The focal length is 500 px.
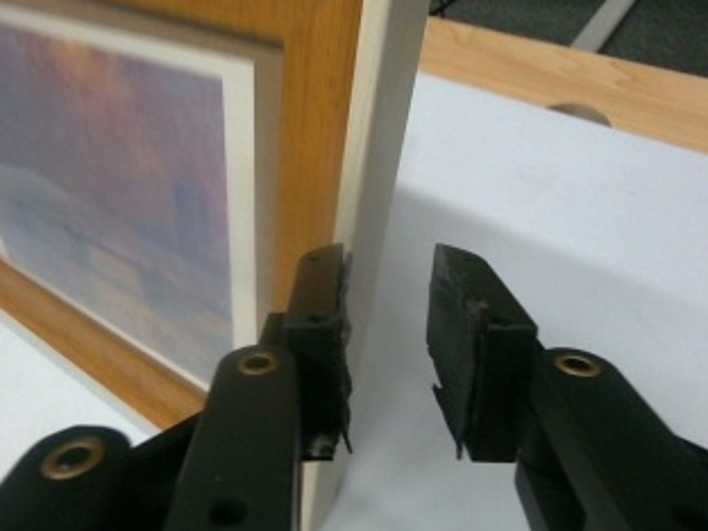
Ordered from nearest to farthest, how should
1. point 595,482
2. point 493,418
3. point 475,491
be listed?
point 595,482
point 493,418
point 475,491

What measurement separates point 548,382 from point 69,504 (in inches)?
2.35

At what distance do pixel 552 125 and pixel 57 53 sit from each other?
0.884 feet

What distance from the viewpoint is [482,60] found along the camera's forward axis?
1.271 ft

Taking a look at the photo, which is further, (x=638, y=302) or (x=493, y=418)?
(x=638, y=302)

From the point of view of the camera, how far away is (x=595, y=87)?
35.5 centimetres

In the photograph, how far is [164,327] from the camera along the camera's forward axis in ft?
0.617

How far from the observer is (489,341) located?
73mm

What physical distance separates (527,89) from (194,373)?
30.6 cm

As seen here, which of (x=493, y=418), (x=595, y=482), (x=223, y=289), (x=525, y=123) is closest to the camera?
(x=595, y=482)

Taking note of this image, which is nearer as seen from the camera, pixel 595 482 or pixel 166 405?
pixel 595 482

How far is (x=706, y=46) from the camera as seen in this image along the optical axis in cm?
129.1

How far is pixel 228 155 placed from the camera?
11.7cm

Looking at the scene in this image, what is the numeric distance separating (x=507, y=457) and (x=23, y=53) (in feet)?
0.621

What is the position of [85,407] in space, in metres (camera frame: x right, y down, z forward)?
(-0.131, 0.069, 0.235)

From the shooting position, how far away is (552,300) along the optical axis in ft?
0.795

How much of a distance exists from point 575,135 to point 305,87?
0.858 feet

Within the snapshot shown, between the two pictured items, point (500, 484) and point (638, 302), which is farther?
point (638, 302)

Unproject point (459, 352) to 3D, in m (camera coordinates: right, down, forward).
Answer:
(0.017, 0.015, 0.082)

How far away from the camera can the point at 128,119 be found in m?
0.143

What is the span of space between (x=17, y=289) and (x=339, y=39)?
0.771ft

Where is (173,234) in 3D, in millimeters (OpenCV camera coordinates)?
(-60, -10, 161)

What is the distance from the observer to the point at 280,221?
115 mm
